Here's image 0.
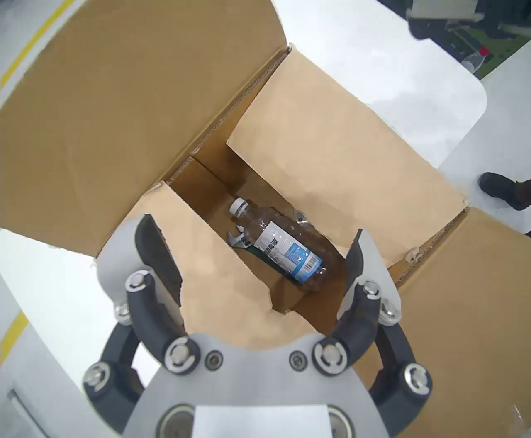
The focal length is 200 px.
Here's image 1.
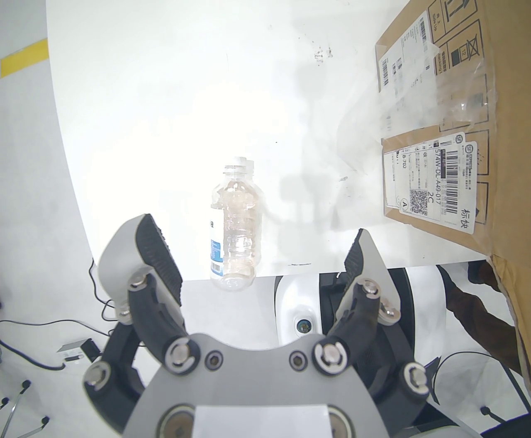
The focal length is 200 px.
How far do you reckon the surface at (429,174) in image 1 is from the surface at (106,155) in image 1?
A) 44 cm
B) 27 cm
A

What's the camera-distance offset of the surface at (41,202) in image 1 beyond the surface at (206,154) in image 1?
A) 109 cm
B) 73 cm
B

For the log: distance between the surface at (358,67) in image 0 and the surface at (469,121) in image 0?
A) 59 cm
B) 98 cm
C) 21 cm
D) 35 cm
C

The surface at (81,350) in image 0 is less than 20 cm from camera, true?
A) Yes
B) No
B

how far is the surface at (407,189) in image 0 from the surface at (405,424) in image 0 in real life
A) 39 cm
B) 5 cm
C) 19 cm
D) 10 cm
C

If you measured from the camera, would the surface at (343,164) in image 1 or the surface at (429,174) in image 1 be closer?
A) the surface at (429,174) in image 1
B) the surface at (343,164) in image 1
A

